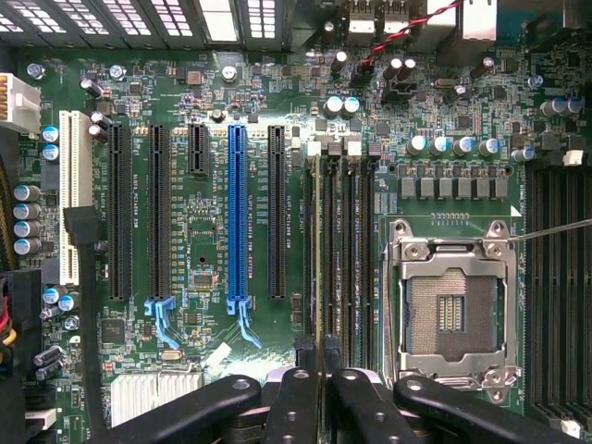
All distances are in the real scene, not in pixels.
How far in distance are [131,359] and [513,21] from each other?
274 mm

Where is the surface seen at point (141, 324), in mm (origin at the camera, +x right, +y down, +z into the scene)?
(-82, 52, 193)

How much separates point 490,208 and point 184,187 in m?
0.169

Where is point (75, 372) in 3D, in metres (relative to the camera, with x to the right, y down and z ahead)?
(-0.117, 0.078, 0.192)

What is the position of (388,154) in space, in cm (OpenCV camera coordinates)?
(5.2, -4.0, 20.0)

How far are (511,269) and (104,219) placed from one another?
223mm

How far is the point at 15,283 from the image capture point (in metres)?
0.172

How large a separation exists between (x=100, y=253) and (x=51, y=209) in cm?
3.6

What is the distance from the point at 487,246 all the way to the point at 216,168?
6.04 inches

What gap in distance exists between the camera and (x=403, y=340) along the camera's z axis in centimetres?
19.8

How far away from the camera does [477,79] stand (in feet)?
0.667

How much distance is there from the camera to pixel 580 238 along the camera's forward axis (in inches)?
8.05

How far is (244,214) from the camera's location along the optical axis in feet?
0.626

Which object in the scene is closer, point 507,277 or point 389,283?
point 389,283

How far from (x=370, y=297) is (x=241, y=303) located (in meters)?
0.069

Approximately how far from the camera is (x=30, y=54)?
19.0 cm

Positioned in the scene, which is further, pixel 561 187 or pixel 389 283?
pixel 561 187

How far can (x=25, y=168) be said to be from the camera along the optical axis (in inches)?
7.46

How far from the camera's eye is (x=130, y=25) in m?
0.172

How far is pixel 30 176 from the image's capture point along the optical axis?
0.190 meters
